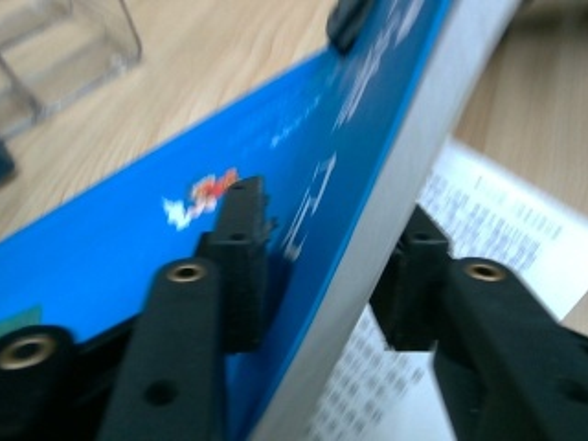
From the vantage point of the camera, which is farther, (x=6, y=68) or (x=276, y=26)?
(x=276, y=26)

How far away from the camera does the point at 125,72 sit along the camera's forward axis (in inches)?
10.71

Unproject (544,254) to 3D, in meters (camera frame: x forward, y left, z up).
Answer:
(0.180, -0.113, -0.015)

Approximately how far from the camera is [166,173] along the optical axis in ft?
0.70

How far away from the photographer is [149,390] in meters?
0.05

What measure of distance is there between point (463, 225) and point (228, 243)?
5.65 inches

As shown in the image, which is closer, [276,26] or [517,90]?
[517,90]

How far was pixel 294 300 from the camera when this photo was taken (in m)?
0.09

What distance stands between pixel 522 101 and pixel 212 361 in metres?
0.25

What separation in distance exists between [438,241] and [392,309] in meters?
0.02

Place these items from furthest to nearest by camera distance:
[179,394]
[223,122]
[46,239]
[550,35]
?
[550,35] > [223,122] > [46,239] > [179,394]

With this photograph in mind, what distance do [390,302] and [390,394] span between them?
0.08 meters

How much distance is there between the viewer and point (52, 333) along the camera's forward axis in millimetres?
62

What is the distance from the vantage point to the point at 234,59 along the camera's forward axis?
0.27 meters

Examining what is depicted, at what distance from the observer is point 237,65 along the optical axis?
269 millimetres

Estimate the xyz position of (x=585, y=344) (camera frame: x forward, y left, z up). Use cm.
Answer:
(6.6, -4.8, -2.1)

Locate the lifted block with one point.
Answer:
(357, 184)

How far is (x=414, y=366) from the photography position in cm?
15.6
